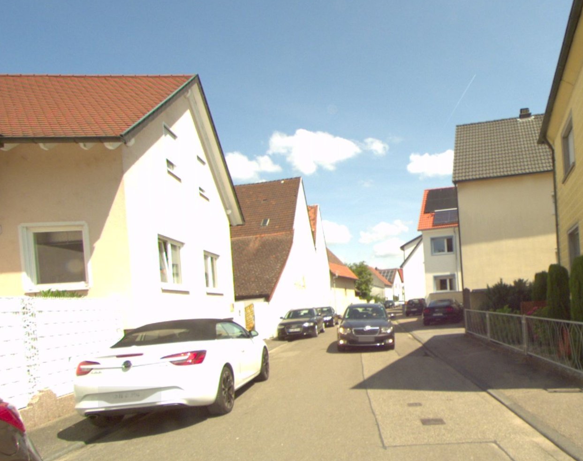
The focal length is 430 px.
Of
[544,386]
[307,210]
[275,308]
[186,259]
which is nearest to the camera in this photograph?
[544,386]

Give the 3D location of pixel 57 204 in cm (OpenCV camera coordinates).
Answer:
(-450, -39, 1072)

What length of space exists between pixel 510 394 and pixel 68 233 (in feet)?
31.1

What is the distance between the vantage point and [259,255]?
26672mm

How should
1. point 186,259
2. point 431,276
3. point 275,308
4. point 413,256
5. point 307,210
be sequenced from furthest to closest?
1. point 413,256
2. point 307,210
3. point 431,276
4. point 275,308
5. point 186,259

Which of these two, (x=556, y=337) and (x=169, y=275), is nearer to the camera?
(x=556, y=337)

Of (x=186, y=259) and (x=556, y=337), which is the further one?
(x=186, y=259)

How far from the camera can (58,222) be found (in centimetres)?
1062

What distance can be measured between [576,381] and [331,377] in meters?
5.21

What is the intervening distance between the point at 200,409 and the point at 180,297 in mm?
6977

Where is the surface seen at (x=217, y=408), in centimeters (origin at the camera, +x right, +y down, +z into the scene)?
(-101, 253, 630)

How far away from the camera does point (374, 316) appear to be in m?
14.1

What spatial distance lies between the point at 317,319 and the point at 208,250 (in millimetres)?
7460

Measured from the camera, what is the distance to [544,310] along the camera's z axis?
10.1 m

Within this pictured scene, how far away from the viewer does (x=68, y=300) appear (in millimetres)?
9376

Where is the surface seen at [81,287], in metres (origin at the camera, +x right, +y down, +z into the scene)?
(-4.91, 1.53, 12.41)

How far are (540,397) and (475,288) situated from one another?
498 inches

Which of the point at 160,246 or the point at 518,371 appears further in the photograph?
the point at 160,246

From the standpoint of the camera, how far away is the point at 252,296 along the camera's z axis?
2195 centimetres

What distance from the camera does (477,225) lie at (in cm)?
1766

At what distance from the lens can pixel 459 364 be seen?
9215 mm

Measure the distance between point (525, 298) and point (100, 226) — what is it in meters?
11.7

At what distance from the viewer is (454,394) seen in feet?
21.9
